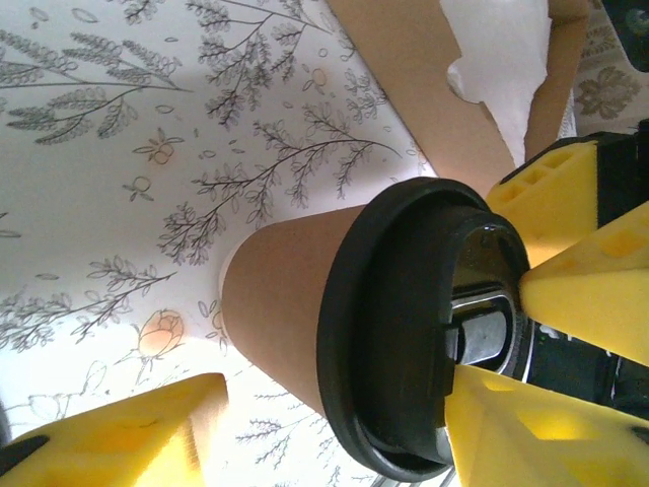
Judging by eye, the cup seen at <294, 294> is 114 millimeters from the camera.
Judging by eye, the spot at pixel <312, 281> is 108 millimeters from the camera.
Judging by eye, the spot at pixel <179, 253> is 157 millimeters from the camera.
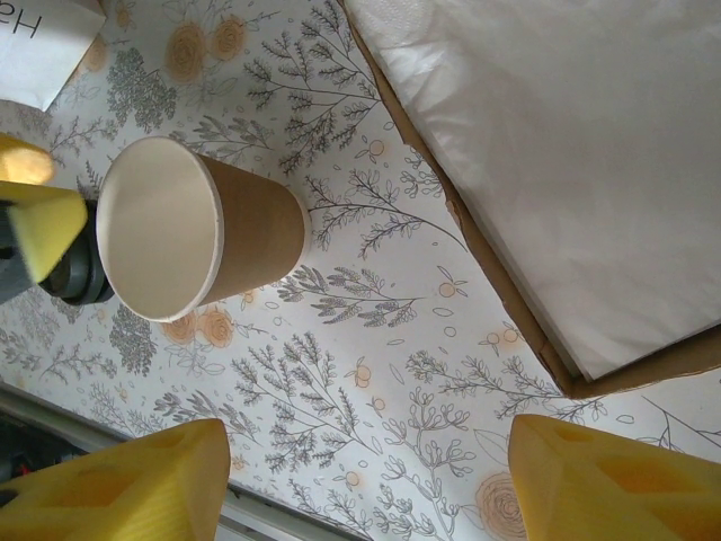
Judging by eye, the cup seen at <214, 231> is 189 millimeters from the camera.
Judging by eye, the spot at pixel <272, 315> is 295 millimeters from the camera.
Judging by eye, the spot at pixel <508, 77> is 187 millimeters from the camera.
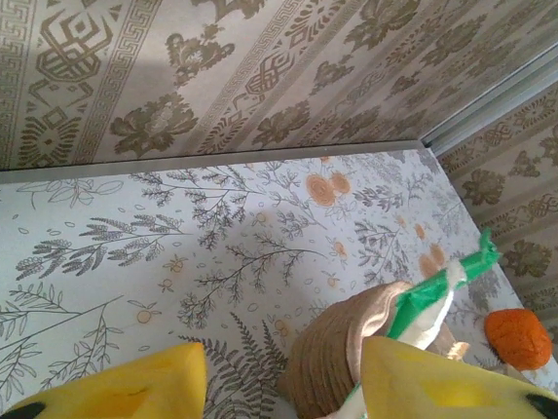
Judging by eye, the spot at pixel <356, 73> is 359 millimeters from the camera.
Judging by eye, the green-and-white straw seen at <429, 306> is 101 millimeters from the camera.
Judging by eye, the spot at pixel <346, 79> is 359 millimeters from the camera.
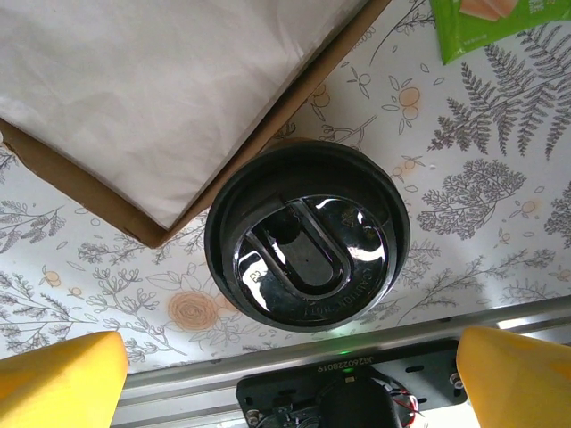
Judging by eye, the glossy black lid seen at <308, 245> is 135 millimeters from the camera.
Judging by eye, the spot at pixel <38, 213> is 240 millimeters from the camera.
Judging by eye, the spot at pixel <161, 333> is 285 millimeters from the camera.
